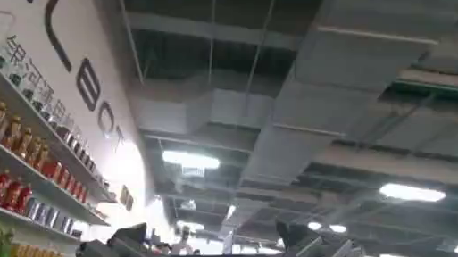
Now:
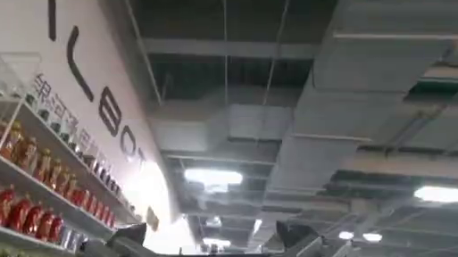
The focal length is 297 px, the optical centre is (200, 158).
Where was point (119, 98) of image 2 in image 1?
[98, 71]
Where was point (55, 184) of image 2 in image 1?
[25, 153]
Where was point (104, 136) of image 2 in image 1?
[80, 110]
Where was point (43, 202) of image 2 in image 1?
[10, 170]
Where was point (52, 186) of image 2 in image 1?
[21, 155]
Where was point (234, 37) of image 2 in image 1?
[221, 20]
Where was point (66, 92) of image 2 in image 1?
[42, 59]
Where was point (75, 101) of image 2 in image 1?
[51, 69]
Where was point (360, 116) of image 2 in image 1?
[337, 111]
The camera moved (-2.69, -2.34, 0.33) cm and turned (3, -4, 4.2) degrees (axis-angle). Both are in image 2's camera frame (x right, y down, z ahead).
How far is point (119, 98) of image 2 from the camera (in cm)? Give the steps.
Match in image 1: (98, 71)
Lens distortion: small
With the camera's turn undone = (98, 71) rotated by (-3, 4, -4.2) degrees = (117, 96)
Disparity in x = 117 - 119 = -2 px, too small to triangulate
Estimated depth ≈ 375.3 cm
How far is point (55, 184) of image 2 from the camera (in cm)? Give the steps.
Match in image 1: (25, 153)
Lens distortion: small
With the camera's turn undone = (25, 153) rotated by (-3, 4, -4.2) degrees = (52, 180)
Disparity in y = 180 - 184 = -4 px, too small to triangulate
Estimated depth ≈ 202.7 cm
